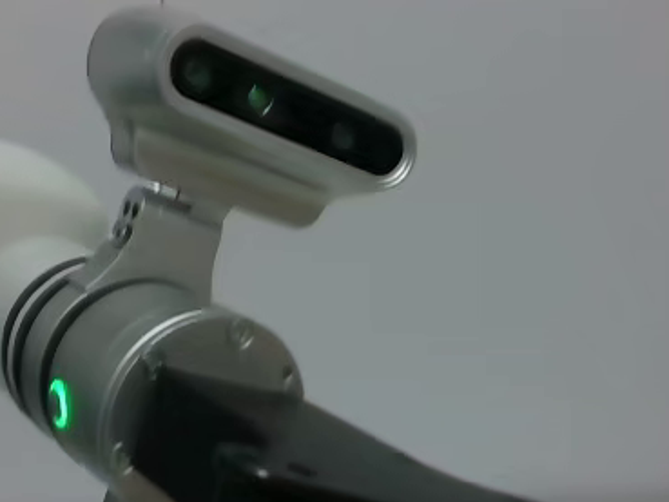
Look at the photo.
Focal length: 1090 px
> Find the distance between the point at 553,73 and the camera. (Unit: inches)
29 in
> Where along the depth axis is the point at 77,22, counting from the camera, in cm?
67 cm
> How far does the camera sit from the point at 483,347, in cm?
75 cm
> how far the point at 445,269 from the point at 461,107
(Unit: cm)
11 cm
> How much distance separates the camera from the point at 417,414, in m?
0.75 m
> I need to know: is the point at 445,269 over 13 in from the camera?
Yes
